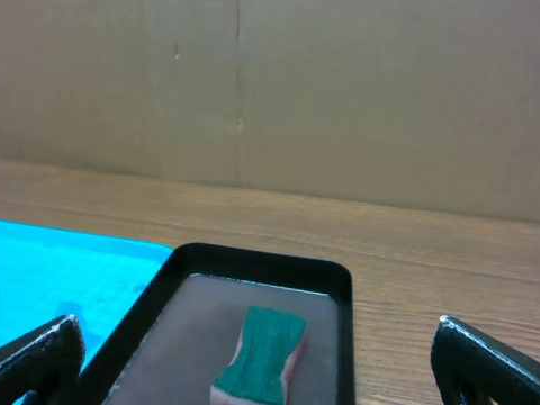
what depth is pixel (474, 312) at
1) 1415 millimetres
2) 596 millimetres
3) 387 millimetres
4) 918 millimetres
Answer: 3)
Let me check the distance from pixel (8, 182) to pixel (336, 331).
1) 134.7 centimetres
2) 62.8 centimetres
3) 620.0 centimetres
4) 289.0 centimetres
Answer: 2)
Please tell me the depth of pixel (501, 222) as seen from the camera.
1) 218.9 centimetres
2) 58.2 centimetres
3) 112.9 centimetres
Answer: 2)
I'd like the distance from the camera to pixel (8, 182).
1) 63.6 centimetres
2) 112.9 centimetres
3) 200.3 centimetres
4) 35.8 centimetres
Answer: 1)
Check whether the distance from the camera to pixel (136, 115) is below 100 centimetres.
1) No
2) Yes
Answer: 2)
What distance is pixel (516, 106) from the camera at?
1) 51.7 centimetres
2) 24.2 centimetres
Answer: 1)
